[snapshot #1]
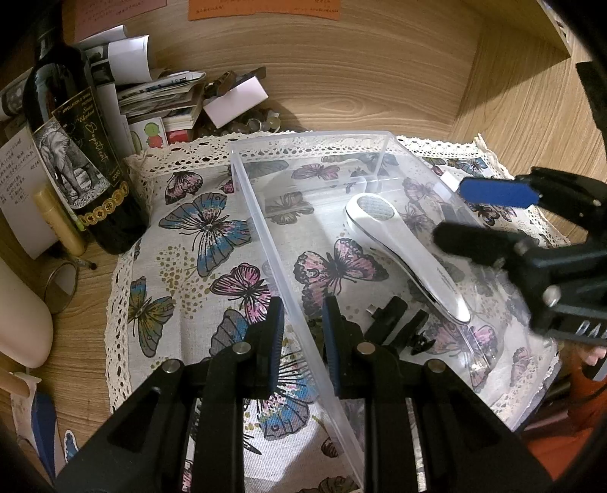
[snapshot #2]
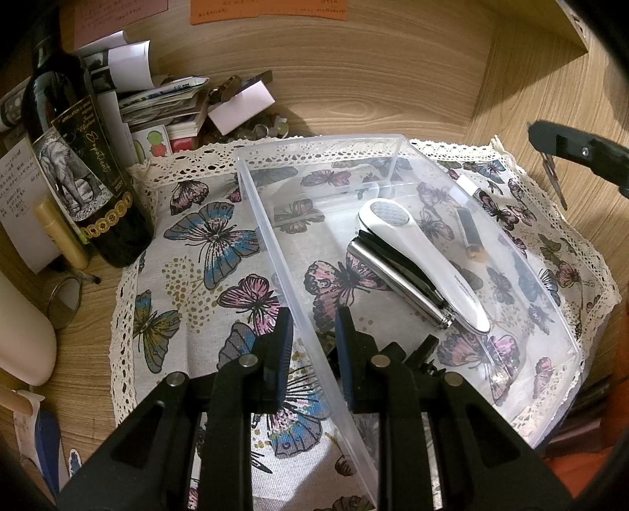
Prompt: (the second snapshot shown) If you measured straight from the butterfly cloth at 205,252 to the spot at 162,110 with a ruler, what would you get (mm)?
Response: 143

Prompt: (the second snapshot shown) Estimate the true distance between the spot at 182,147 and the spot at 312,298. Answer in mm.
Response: 197

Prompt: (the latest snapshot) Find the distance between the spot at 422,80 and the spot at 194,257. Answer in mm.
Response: 438

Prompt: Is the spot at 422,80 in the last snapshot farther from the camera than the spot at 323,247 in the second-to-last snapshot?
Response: Yes

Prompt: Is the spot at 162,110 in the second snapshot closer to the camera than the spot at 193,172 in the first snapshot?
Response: Yes

